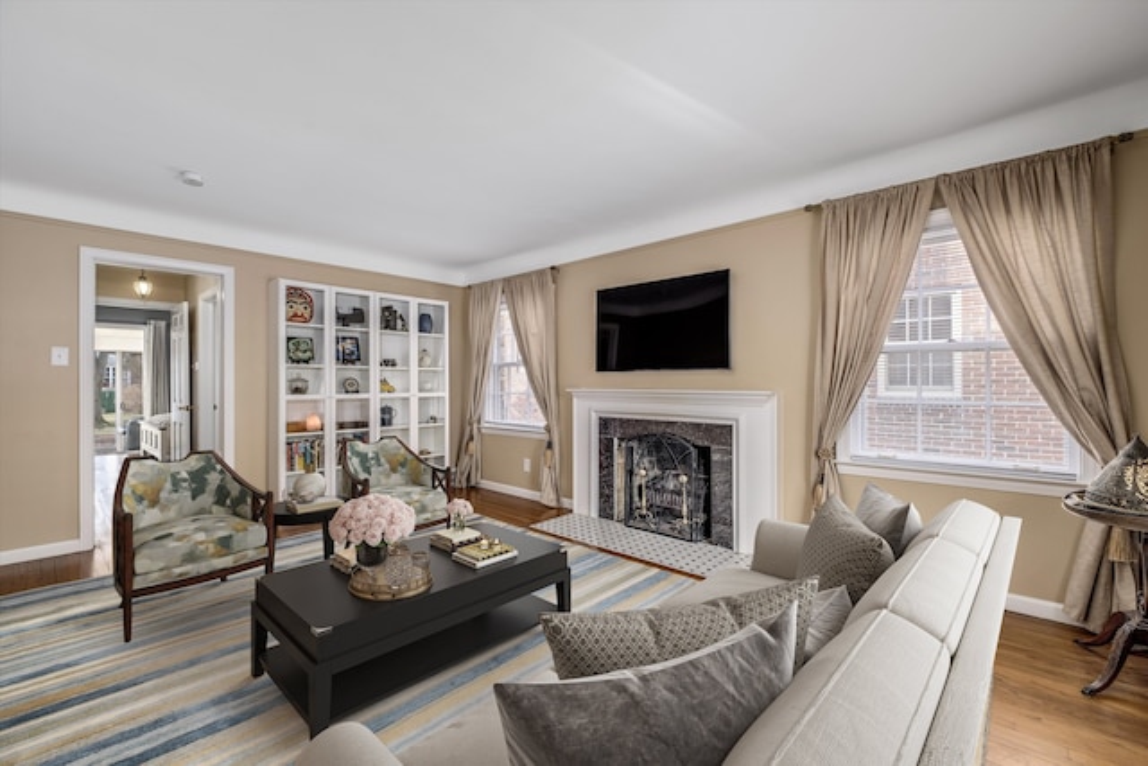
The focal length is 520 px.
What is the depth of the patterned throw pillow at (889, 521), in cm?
186.7
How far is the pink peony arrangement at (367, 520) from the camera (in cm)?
211.9
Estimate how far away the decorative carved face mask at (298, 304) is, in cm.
480.9
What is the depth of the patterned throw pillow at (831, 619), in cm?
125.1
